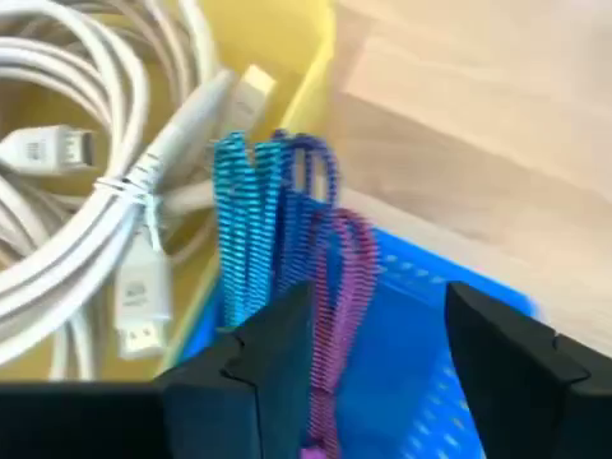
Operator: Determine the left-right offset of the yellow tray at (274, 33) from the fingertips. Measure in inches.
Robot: Left: 2 in
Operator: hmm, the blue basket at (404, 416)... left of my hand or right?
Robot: Right
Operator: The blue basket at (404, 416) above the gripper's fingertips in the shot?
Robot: No
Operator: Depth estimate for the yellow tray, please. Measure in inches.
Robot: Approximately 9 in
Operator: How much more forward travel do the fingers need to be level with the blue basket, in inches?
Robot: Approximately 2 in
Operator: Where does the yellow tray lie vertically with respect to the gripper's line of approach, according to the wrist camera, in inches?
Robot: Up: 3 in
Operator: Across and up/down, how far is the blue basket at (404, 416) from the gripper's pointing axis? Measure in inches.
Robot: Right: 1 in, then down: 4 in
